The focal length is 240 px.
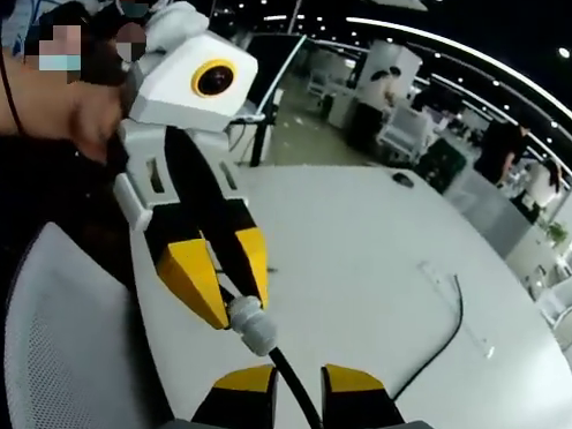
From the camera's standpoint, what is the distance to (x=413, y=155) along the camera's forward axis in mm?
2336

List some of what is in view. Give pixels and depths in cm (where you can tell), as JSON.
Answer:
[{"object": "gland", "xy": [254, 322], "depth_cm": 10.9}, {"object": "cable", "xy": [296, 396]}]

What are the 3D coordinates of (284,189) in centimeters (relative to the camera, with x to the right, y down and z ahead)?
(-0.4, -6.4, 62.8)

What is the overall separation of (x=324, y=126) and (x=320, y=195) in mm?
3661

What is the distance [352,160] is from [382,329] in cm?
292.5

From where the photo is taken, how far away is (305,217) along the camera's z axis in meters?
0.559

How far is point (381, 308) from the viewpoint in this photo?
0.403 m

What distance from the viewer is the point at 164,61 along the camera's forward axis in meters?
0.095

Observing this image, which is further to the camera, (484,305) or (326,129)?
(326,129)

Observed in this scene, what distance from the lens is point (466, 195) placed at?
36.23 inches

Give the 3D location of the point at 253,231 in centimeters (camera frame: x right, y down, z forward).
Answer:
(-1.9, 1.0, 14.2)

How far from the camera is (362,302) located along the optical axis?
40.4 centimetres

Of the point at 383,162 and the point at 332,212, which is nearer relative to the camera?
the point at 332,212

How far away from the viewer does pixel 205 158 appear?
14.6 cm

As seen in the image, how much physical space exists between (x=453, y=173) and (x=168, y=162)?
2.351 m

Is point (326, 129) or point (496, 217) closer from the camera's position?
point (496, 217)

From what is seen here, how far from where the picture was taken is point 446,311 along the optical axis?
1.421 feet

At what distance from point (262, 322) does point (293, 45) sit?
1.976 feet
